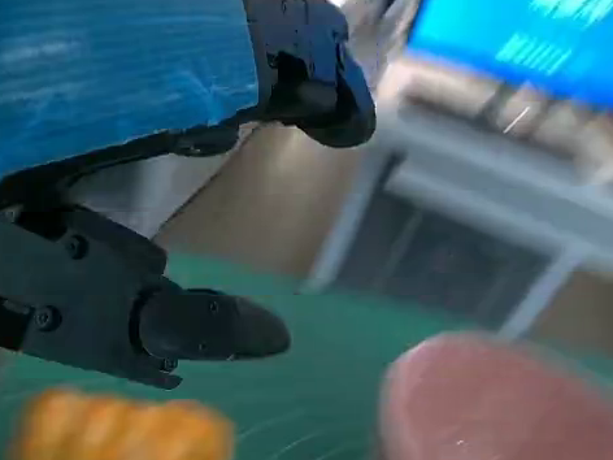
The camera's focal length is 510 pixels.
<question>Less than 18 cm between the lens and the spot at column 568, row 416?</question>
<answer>No.</answer>
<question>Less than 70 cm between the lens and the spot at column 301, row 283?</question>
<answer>Yes.</answer>
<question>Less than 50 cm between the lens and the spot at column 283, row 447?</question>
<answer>Yes.</answer>
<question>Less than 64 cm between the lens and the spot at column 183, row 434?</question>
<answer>Yes.</answer>
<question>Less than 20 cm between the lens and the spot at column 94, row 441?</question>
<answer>No.</answer>
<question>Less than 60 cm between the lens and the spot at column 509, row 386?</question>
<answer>Yes.</answer>
